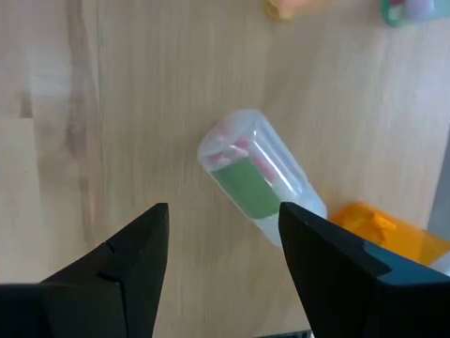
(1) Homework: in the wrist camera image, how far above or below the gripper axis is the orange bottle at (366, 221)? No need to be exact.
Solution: down 3 centimetres
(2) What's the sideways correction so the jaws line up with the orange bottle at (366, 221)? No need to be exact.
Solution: right 8 centimetres
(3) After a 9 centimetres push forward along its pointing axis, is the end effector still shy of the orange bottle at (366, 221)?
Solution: no
